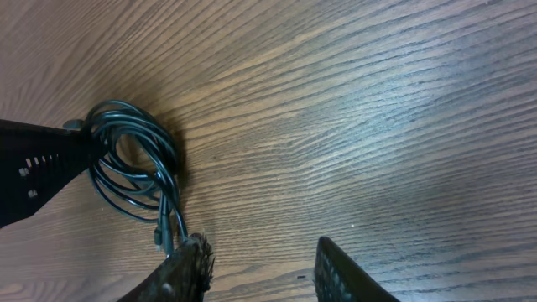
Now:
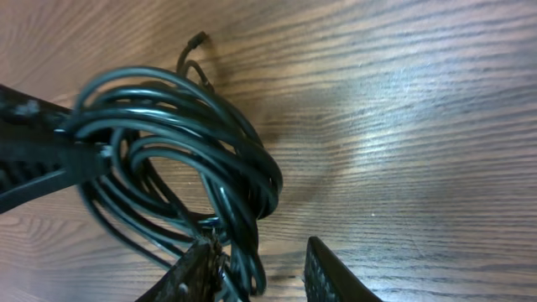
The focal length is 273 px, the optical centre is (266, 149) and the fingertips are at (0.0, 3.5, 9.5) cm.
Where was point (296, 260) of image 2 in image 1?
[291, 280]
